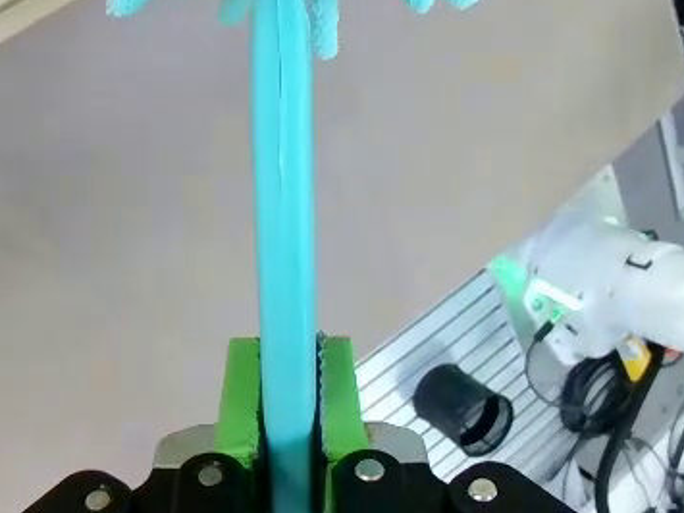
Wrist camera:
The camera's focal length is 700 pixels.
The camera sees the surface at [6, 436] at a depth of 50 cm.
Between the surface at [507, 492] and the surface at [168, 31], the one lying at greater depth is the surface at [168, 31].
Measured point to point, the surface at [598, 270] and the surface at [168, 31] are 57 cm apart.
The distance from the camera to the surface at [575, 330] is 88 cm.
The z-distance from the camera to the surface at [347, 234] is 59 cm.
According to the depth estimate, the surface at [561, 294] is 84 cm from the camera.
